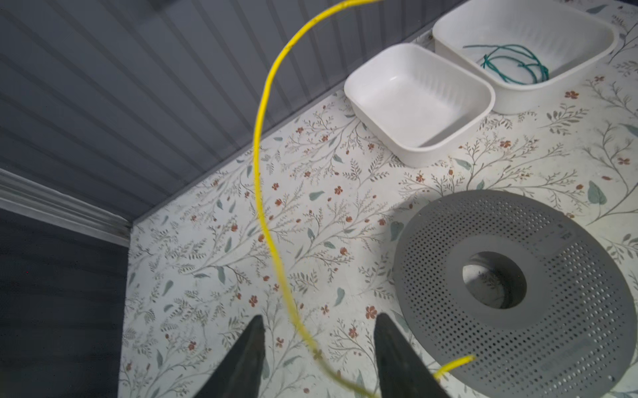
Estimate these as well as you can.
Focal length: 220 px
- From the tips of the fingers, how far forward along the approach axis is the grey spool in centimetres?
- around 6.0 cm
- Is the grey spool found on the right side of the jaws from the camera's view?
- yes
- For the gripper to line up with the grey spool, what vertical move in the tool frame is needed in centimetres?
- down by 11.0 cm
